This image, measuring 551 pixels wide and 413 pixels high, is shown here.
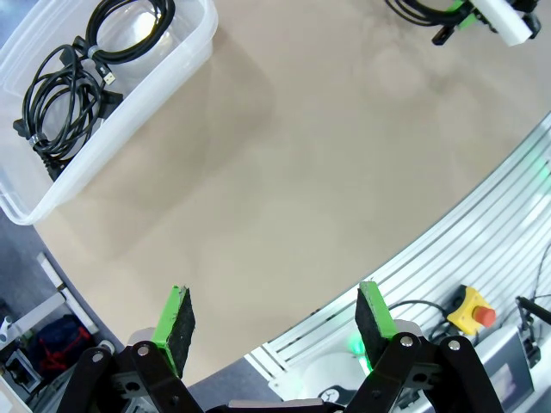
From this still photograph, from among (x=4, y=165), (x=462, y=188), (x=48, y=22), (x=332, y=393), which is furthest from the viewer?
(x=332, y=393)

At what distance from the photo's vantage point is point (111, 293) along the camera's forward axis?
41.0 cm

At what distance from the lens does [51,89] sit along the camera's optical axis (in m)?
0.325

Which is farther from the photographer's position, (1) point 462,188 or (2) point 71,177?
(1) point 462,188

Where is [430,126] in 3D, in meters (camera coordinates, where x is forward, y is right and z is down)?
(0.374, 0.213, -0.116)

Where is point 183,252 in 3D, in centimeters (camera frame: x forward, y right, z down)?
(40.0, -11.9, 5.3)

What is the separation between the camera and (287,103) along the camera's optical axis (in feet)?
1.214

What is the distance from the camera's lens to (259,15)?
13.77 inches

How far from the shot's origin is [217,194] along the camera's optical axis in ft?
1.272

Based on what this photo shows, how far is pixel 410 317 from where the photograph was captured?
22.68 inches

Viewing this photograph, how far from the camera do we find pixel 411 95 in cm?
36.7

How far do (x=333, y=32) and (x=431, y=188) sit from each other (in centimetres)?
24.6

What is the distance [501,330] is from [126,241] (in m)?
0.783

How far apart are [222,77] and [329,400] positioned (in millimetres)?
524

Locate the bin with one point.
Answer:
[130,120]

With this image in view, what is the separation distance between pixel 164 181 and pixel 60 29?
26.5cm

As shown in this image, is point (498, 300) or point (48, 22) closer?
point (48, 22)

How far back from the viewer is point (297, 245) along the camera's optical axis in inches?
15.72

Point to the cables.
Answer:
[70, 103]
